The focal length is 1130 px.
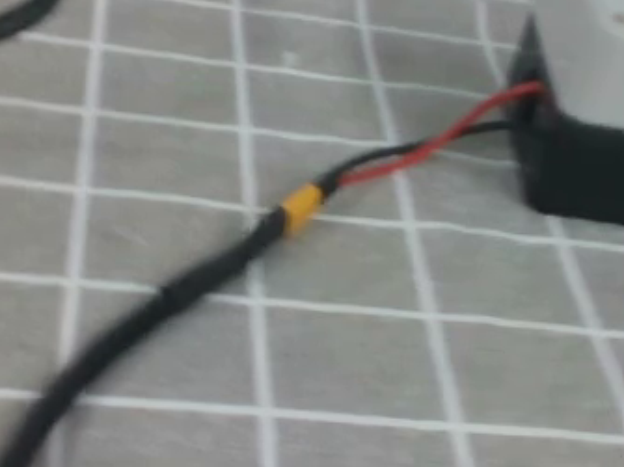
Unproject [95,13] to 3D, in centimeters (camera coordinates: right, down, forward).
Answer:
(-7.5, -7.6, 39.6)

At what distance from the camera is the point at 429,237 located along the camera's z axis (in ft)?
1.104

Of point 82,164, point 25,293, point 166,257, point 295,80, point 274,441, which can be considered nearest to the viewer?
point 274,441

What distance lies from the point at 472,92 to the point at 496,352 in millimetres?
131

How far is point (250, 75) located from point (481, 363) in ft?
0.459

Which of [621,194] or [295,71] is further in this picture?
[295,71]

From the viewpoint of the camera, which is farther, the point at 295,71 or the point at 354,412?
the point at 295,71

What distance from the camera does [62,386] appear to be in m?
0.257

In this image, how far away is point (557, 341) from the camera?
0.312 m

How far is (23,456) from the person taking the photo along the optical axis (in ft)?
0.792

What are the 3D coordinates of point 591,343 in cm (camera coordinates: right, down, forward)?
(7.7, 3.1, 31.4)

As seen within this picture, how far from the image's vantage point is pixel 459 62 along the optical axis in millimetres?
420

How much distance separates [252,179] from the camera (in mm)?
341

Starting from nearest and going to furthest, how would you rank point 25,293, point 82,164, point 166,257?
point 25,293 < point 166,257 < point 82,164

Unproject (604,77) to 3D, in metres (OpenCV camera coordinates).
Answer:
(0.082, -0.044, 0.324)

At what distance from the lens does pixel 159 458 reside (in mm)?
255

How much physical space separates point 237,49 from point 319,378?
154 millimetres

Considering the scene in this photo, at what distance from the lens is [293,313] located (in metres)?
0.300

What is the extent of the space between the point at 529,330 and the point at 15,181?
0.492 ft

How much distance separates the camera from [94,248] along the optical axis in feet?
0.997

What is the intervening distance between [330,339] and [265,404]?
30mm

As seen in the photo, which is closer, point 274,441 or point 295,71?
point 274,441

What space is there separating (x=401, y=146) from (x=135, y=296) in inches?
4.59
